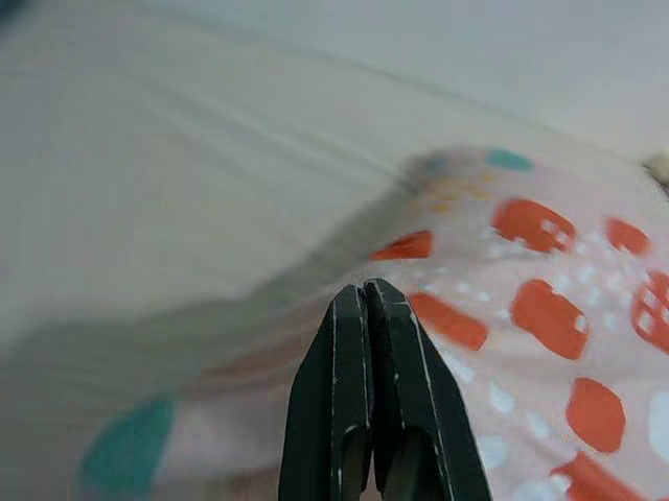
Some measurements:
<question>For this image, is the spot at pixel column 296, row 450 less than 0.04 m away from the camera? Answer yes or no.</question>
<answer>no</answer>
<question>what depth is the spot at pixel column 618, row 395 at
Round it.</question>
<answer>~20 cm</answer>
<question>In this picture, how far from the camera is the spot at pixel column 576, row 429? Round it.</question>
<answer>~17 cm</answer>
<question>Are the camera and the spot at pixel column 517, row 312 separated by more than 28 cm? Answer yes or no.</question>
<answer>no</answer>
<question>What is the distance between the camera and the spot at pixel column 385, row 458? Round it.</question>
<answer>~7 cm</answer>
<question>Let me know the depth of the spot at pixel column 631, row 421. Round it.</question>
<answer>~19 cm</answer>
